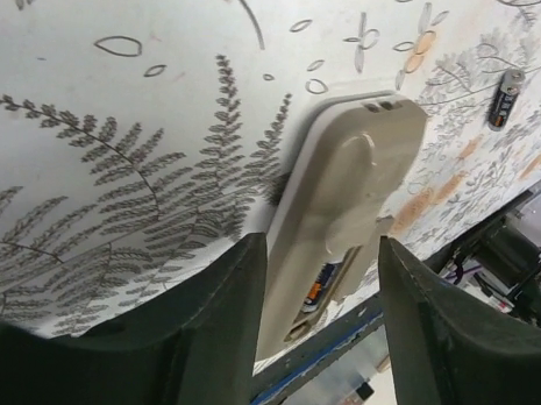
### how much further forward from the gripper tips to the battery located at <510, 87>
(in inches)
4.6 inches

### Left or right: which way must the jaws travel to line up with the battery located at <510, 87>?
right

